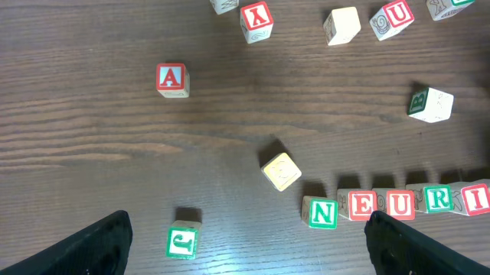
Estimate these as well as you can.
Prompt: Which direction, left or right as seen in the image, should the yellow cube @ [281, 169] be nudged to get it farther from the green cube @ [182, 242]?
Response: Right.

Prompt: If the yellow cube @ [281, 169] got shoved toward the green cube @ [182, 242], would it move to the right from the camera's view?
Response: No.

